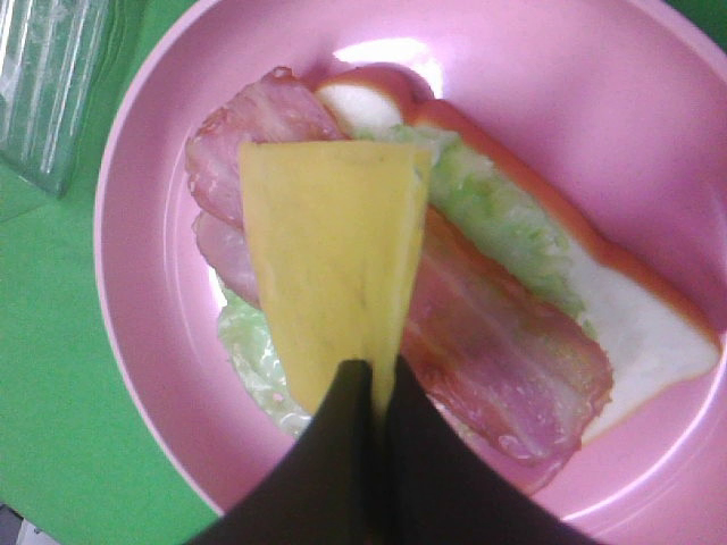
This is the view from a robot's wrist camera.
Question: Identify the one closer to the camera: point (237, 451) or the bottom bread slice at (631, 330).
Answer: The bottom bread slice at (631, 330) is closer to the camera.

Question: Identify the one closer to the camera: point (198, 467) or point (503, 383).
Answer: Point (503, 383) is closer to the camera.

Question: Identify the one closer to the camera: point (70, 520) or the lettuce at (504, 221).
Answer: The lettuce at (504, 221) is closer to the camera.

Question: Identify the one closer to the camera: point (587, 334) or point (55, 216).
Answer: Point (587, 334) is closer to the camera.

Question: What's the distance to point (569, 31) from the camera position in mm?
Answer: Maybe 140 mm.

